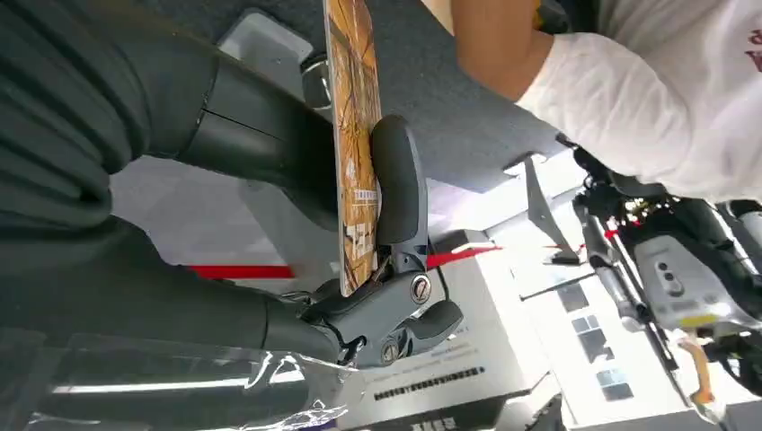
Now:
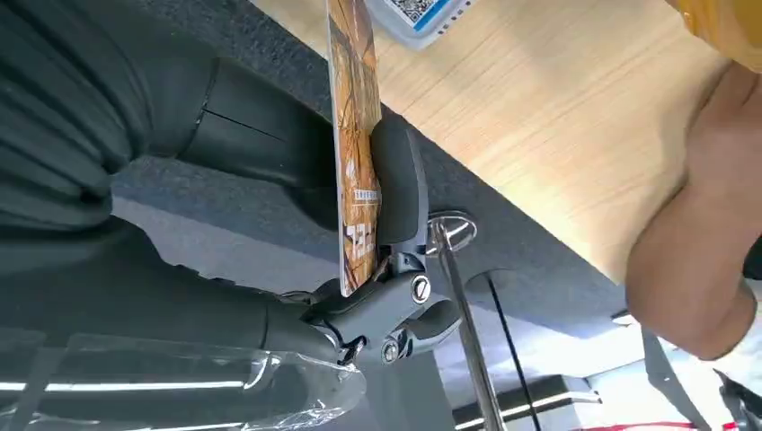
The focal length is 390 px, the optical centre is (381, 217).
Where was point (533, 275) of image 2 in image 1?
[430, 127]
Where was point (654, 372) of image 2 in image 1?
[534, 209]
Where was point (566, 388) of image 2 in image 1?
[468, 240]
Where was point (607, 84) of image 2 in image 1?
out of view
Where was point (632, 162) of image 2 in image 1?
out of view
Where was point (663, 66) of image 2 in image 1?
out of view
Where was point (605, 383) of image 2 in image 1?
[499, 233]
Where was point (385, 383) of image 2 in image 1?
[279, 213]
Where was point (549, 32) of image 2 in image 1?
out of view
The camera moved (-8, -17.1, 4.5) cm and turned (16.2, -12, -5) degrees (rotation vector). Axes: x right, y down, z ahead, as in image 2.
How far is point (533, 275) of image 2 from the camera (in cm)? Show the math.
Same point in image 1: (430, 127)
Lens distortion: small
Without the rotation = (430, 127) rotated by (-16.2, 12, 5) degrees = (518, 246)
Parallax in y = 246 − 275 = -29 px
Pixels from centre = 246 − 217 = 29 px
Depth = (focal length × move down − pixels from centre × move ahead) / parallax = (390 × (-17.1) − 29 × 4.5) / (-29) = (-6669 − 130.5) / (-29) = -6799.5 / (-29) = 234.5 cm
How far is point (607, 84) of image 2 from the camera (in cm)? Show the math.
Same point in image 1: out of view, so can't triangulate
Depth by eye ≈ 24.0 cm
